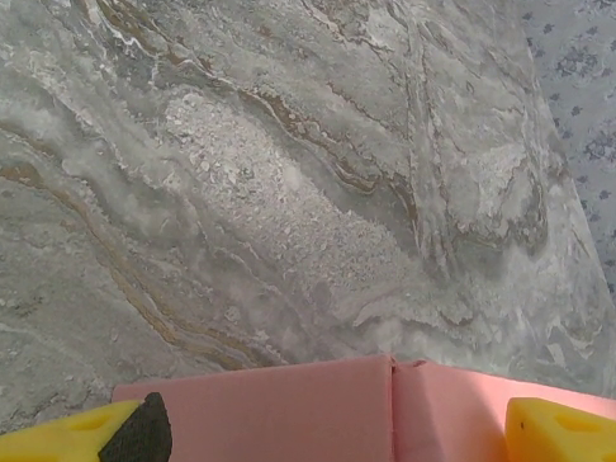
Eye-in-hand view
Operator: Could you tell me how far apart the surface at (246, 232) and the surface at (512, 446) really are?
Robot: I get 13.6 cm.
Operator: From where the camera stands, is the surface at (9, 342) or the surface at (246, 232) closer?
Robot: The surface at (9, 342), it seems.
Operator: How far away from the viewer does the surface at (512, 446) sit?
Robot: The camera is 8.5 cm from the surface at (512, 446).
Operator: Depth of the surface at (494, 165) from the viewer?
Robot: Looks like 41.4 cm.
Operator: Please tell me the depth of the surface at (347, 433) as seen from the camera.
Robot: 8.3 cm.
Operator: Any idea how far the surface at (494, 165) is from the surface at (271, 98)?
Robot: I'd say 25.1 cm.
